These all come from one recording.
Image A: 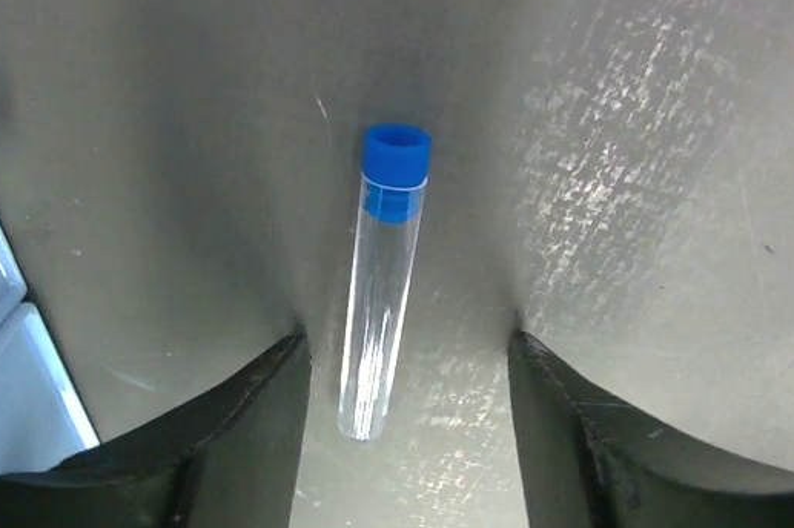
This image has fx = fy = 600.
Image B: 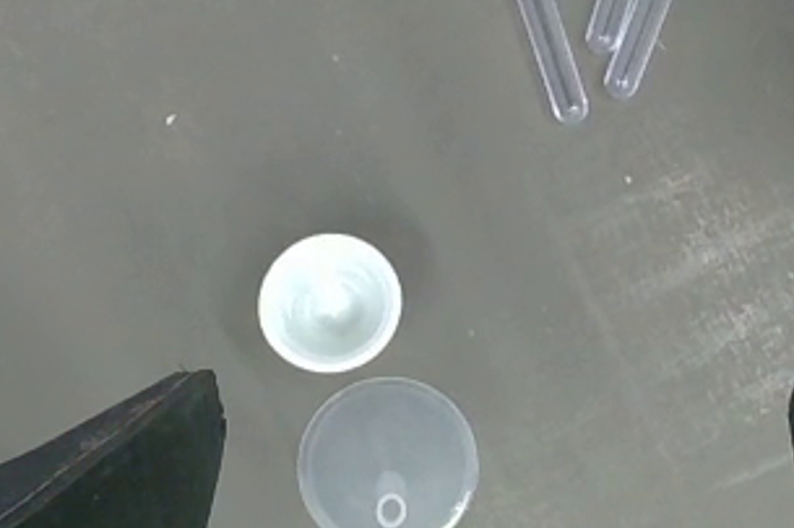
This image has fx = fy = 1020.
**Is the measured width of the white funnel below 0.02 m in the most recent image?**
no

